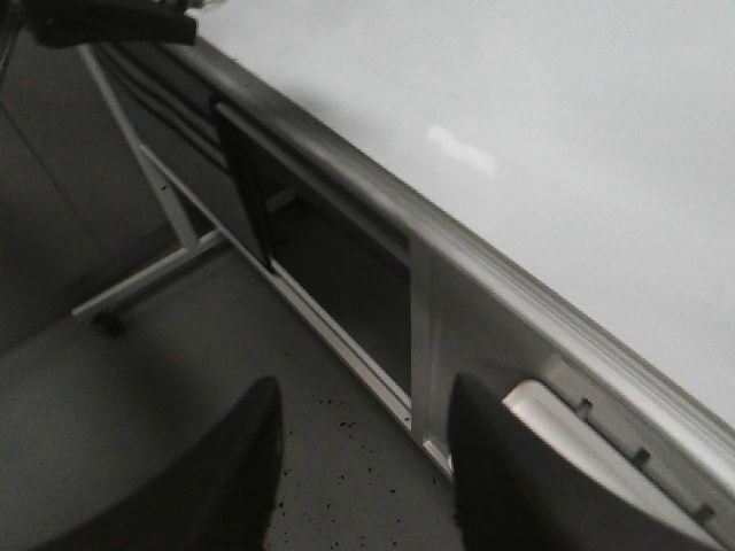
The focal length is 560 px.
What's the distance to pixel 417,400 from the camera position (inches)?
22.8
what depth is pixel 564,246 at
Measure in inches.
9.6
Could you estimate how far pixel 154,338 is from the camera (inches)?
50.8
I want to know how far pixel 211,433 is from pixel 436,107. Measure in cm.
23.2
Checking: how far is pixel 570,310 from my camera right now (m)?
0.243
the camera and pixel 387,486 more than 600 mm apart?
yes
